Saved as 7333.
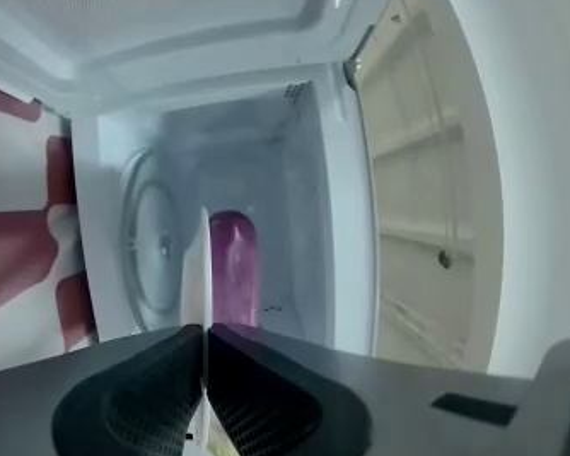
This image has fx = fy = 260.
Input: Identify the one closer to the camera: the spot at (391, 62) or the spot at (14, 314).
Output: The spot at (14, 314).
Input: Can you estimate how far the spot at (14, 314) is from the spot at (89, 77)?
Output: About 0.7 feet.
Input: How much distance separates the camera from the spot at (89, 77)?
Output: About 0.4 feet.
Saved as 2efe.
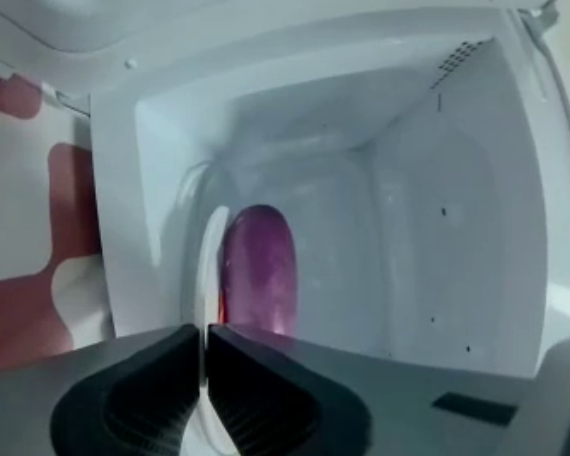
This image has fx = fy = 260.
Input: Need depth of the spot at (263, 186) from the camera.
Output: About 1.2 feet.
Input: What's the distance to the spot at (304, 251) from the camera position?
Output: About 1.2 feet.
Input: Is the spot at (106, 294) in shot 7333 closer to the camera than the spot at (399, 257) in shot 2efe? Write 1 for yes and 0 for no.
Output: 1
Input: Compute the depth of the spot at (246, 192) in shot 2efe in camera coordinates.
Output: About 1.1 feet.
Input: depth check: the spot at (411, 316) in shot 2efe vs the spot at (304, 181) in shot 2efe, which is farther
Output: The spot at (304, 181) in shot 2efe.
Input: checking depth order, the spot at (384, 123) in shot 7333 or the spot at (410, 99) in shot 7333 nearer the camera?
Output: The spot at (410, 99) in shot 7333.
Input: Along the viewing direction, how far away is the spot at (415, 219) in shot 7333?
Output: About 14.8 feet.
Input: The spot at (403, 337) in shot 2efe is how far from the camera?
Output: About 1.1 feet.
